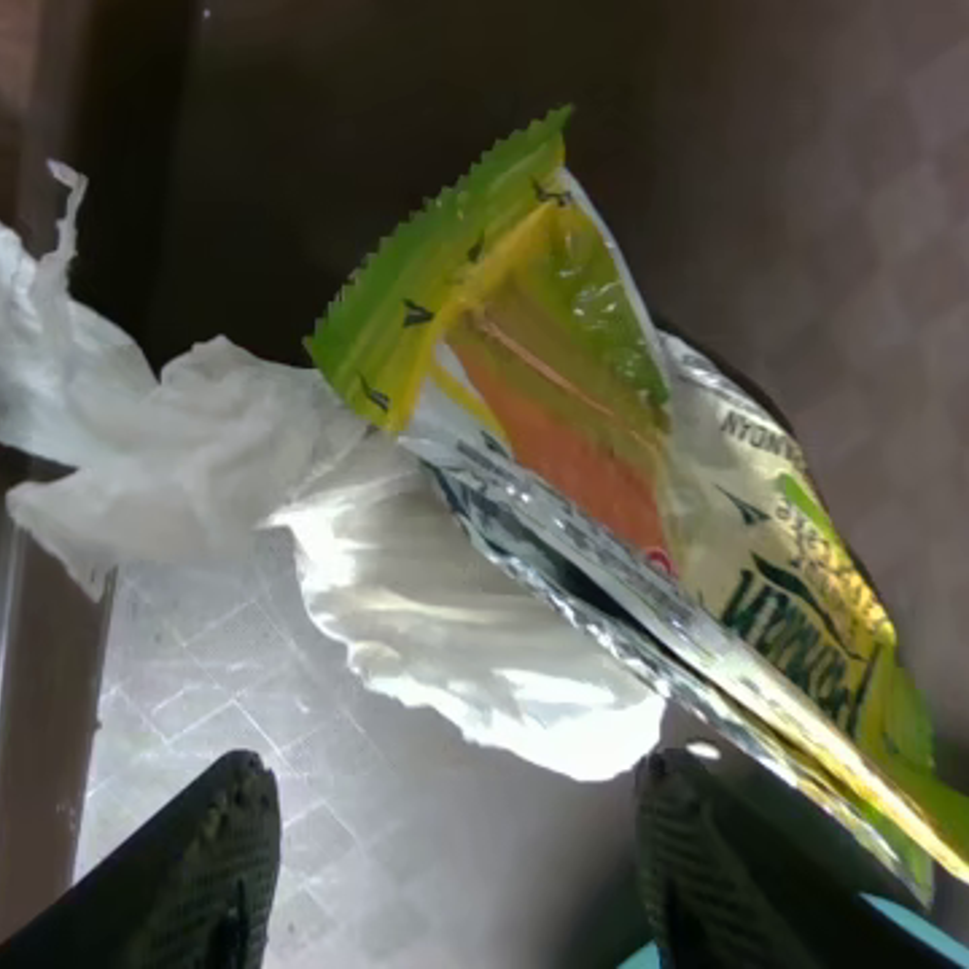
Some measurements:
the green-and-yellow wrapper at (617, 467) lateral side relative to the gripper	right
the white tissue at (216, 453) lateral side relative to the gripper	left
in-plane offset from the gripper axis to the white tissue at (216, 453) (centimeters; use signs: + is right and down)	-2.6, -3.1
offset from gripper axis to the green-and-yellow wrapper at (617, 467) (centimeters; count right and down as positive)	2.2, -2.7
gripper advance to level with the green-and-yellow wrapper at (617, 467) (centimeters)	2.8
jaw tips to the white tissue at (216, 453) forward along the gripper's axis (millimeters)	22
